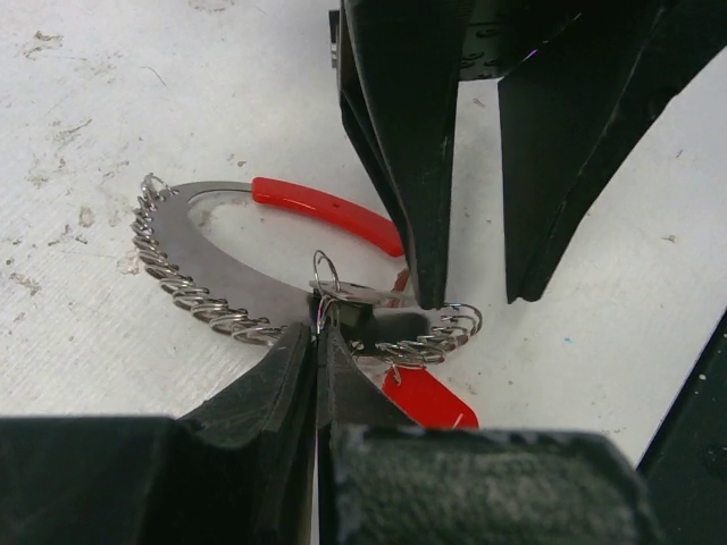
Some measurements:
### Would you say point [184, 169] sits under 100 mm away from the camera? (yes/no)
No

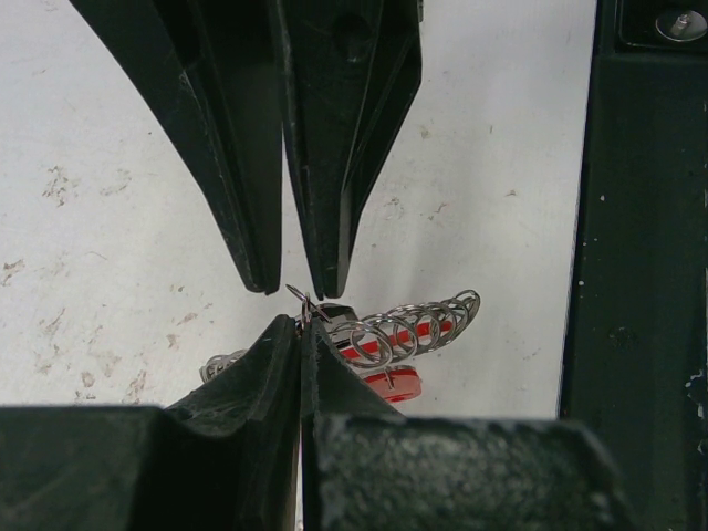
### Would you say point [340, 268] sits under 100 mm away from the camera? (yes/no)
No

